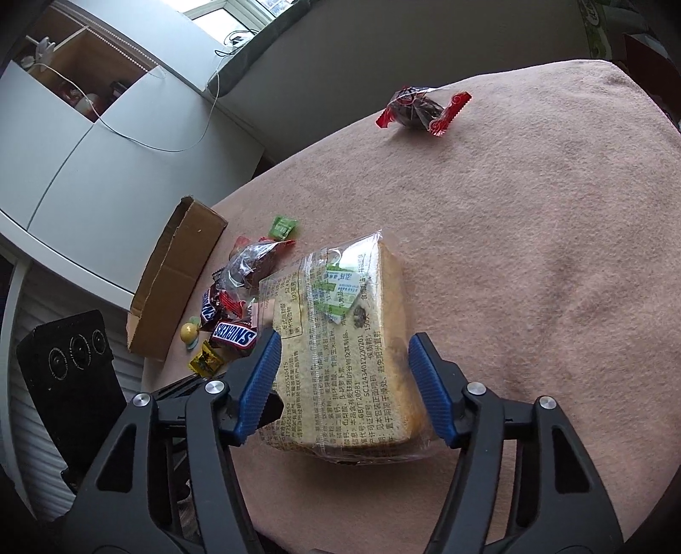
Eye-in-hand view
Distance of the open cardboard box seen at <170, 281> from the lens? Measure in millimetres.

315

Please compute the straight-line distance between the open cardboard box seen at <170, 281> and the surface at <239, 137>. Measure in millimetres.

637

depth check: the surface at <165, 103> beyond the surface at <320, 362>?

yes

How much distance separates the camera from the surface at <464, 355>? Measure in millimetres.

111

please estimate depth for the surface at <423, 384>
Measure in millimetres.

90

